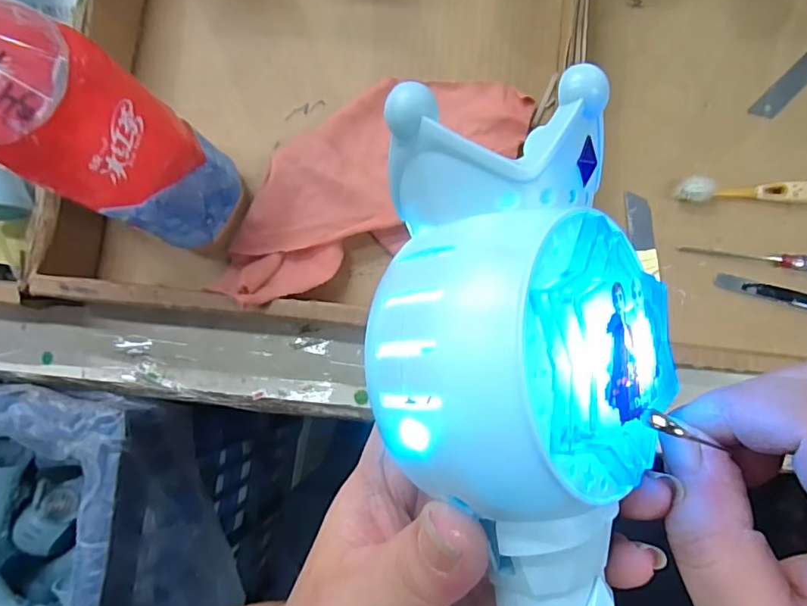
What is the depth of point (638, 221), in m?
0.390
